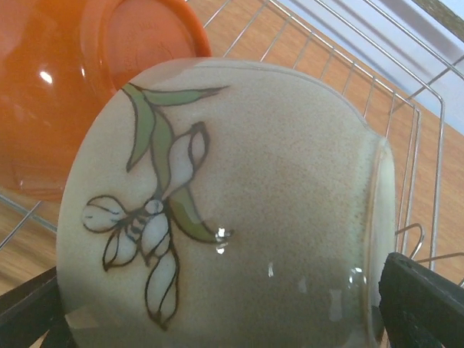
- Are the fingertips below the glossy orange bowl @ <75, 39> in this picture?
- Yes.
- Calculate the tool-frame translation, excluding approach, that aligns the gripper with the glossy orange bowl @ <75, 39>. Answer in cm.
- Go 5.3cm to the left and 6.6cm up.
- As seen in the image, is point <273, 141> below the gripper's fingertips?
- No.
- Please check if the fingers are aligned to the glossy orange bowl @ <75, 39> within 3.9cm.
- no
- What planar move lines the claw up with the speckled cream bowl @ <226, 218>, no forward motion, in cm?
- 0.4cm to the left and 3.3cm up, roughly.
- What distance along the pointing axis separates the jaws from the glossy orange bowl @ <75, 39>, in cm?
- Approximately 2.9cm.
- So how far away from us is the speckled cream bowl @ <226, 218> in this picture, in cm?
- Maybe 6.5cm.
